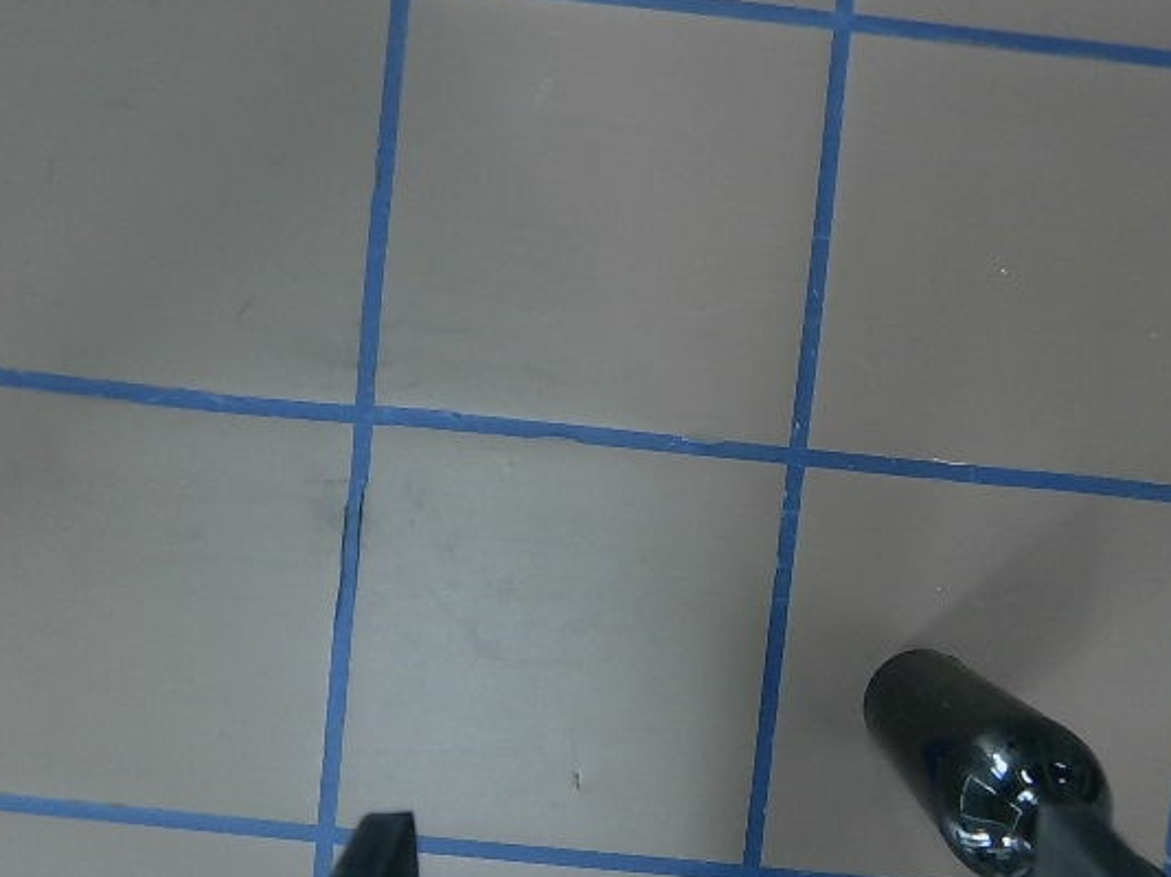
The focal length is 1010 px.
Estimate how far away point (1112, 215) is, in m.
0.558
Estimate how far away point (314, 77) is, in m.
0.548
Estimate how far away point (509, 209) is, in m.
0.553
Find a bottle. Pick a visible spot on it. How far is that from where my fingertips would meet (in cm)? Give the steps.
Where the fingertips would meet: at (720, 832), depth ≈ 16.0 cm
Bottle: at (976, 753), depth ≈ 41.9 cm
Ahead = object depth - fingertip depth = 41.9 - 16.0 = 25.9 cm
Right of the fingertips ≈ 12.5 cm
Down from the fingertips ≈ 6.2 cm
Total distance = sqrt(ahead^2 + right^2 + down^2) = sqrt(25.9^2 + 12.5^2 + 6.2^2) = 29.4 cm
